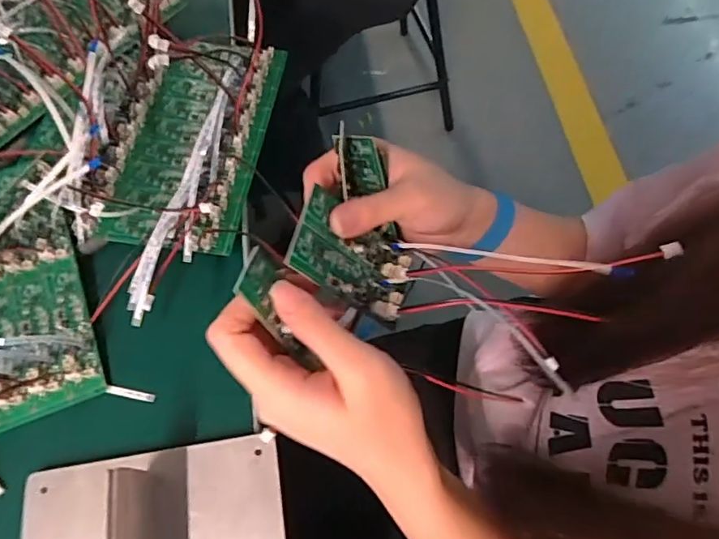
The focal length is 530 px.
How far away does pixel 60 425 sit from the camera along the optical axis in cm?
31.8

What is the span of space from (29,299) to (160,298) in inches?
3.22

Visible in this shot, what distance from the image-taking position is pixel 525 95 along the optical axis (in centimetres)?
182.2

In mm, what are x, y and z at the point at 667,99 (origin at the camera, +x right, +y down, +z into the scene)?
(731, -405, 1256)

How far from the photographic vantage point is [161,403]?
32.7cm

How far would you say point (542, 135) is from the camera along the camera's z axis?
189.1cm

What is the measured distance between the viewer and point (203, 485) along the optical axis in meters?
0.300

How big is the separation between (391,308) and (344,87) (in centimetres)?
114.0

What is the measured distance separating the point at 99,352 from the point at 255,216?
2.468 feet

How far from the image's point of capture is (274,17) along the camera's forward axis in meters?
0.767

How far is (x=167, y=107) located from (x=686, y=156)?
1275 mm

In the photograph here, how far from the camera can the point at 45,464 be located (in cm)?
31.1

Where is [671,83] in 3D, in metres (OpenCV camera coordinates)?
(0.765, -0.458, 1.297)

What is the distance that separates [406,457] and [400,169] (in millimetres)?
146

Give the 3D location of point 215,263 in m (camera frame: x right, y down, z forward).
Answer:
(-0.098, -0.004, 0.356)

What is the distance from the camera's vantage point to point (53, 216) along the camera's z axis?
1.155 feet

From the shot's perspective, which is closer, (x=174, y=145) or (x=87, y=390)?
(x=87, y=390)

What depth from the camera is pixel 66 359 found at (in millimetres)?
325

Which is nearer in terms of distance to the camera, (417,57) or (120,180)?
(120,180)

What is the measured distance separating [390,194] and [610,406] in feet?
0.533

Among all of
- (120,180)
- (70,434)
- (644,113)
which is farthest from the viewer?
(644,113)

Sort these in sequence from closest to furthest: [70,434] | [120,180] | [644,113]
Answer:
[70,434] → [120,180] → [644,113]

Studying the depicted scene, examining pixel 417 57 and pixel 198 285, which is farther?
pixel 417 57
